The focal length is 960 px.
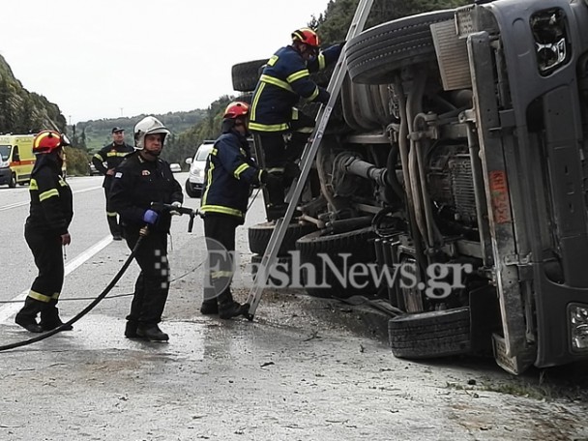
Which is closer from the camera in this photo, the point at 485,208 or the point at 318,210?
the point at 485,208

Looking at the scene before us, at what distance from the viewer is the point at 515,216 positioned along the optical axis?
4945 millimetres

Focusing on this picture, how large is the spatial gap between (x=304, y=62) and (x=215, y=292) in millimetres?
2007

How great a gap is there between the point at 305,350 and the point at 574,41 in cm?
282

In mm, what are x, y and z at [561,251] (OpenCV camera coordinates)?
(1346, 158, 4882)

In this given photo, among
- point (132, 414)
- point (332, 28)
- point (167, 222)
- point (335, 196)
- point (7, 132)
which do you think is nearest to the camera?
point (132, 414)

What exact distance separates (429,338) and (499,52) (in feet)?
5.92

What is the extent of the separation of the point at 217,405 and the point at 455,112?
85.7 inches

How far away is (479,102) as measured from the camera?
493cm

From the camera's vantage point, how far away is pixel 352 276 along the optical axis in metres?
8.14

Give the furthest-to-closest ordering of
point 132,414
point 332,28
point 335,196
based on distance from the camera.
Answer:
point 332,28 → point 335,196 → point 132,414

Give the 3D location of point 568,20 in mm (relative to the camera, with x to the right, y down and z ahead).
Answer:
(1381, -1007, 4887)

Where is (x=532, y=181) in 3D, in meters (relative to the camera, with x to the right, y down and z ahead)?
(1.21, -0.20, 4.94)

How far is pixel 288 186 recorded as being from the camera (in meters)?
8.12

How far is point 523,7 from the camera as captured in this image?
16.2 feet

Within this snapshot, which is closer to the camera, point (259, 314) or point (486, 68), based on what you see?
point (486, 68)

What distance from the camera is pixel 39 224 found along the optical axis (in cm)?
728

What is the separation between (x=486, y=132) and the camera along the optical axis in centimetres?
494

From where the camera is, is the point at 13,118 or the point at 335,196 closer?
the point at 335,196

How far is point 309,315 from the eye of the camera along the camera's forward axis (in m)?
7.88

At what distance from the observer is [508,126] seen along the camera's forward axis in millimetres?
4889

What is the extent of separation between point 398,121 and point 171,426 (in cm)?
309

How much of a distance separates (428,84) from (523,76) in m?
1.17
